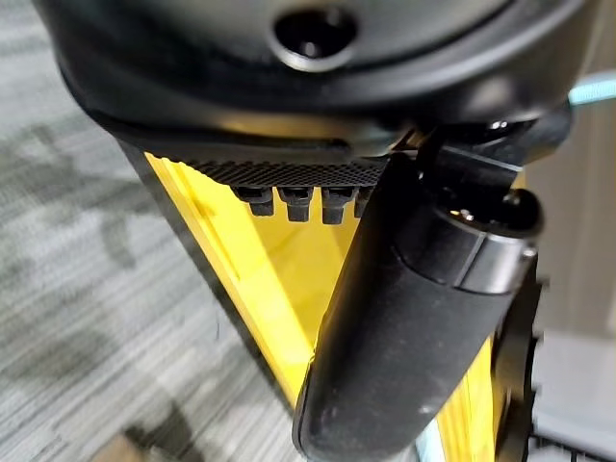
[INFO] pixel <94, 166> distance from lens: 56 cm.
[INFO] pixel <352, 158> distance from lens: 6 cm.
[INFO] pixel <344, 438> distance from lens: 9 cm.
